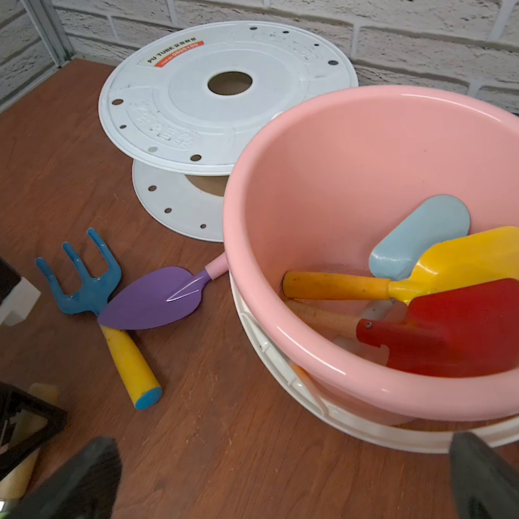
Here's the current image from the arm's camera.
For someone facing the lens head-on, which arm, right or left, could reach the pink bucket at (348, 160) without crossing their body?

left

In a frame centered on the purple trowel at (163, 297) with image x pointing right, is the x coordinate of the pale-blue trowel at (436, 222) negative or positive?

positive

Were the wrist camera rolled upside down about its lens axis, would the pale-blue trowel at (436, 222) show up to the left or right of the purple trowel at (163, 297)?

left

